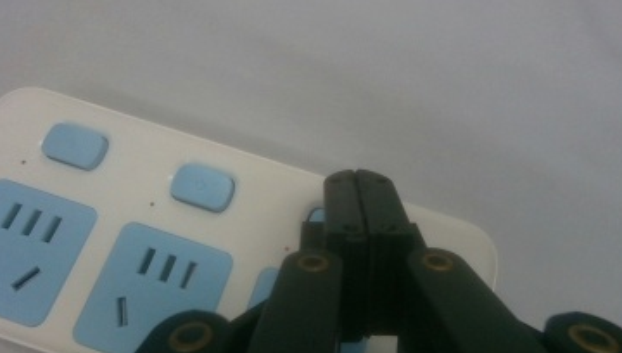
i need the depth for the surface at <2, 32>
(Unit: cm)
16.2
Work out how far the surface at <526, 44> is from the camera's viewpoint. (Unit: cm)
17.3
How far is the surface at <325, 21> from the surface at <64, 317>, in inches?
5.8
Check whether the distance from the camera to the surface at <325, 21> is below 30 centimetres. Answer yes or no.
yes
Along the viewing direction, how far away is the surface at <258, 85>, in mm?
160
